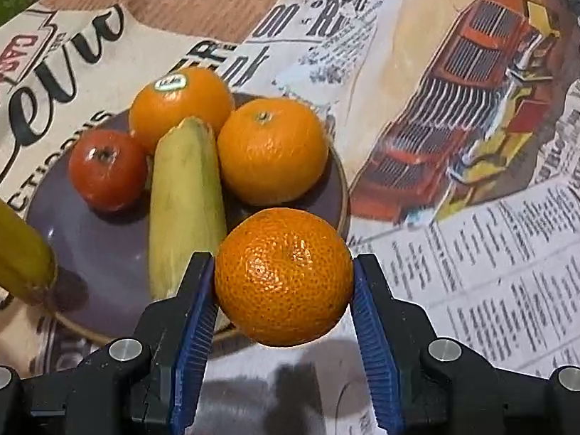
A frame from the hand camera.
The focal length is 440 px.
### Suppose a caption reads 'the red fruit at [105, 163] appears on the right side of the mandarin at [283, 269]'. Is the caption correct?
no

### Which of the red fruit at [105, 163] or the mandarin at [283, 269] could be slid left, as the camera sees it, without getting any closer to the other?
the red fruit

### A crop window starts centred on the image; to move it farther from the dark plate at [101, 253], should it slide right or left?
right

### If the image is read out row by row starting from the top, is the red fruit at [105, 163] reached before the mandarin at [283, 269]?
yes

